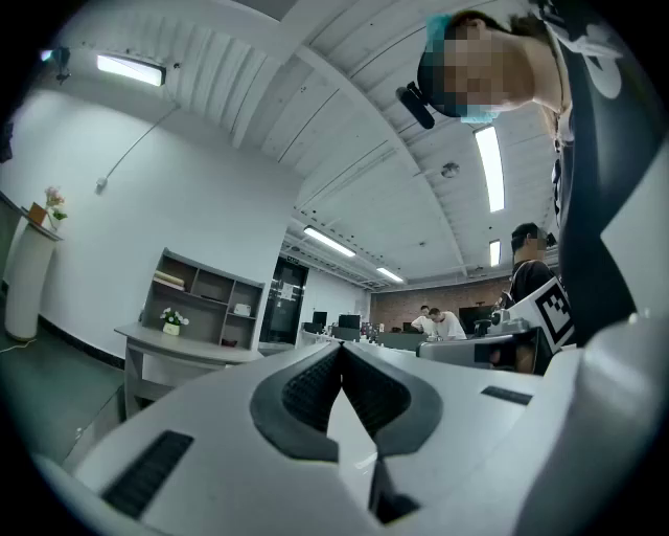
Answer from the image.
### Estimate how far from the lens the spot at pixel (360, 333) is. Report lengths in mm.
2858 millimeters from the camera.

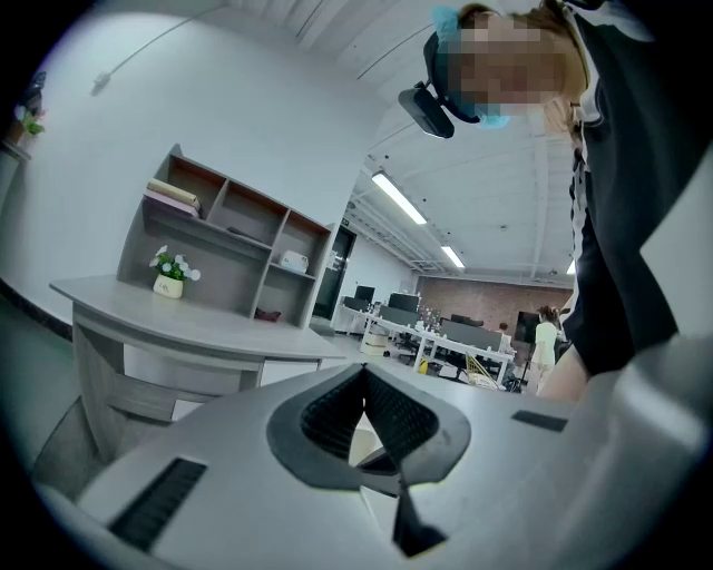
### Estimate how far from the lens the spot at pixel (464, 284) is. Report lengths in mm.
4586 millimeters from the camera.

